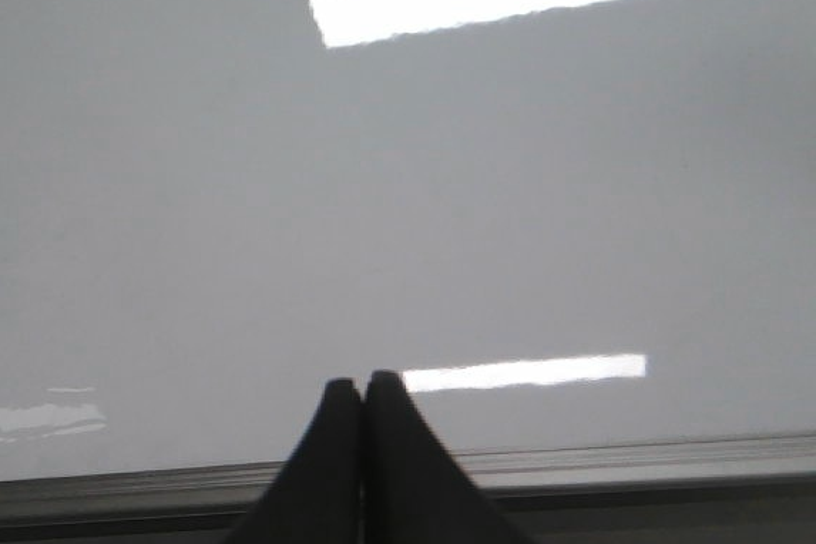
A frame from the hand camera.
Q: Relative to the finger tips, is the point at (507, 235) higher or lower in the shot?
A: In the shot, the point at (507, 235) appears higher than the finger tips.
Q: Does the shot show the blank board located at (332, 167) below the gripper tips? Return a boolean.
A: False.
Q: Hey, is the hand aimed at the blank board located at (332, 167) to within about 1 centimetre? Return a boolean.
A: False
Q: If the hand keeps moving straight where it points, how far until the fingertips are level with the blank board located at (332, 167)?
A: Estimated 249 millimetres.
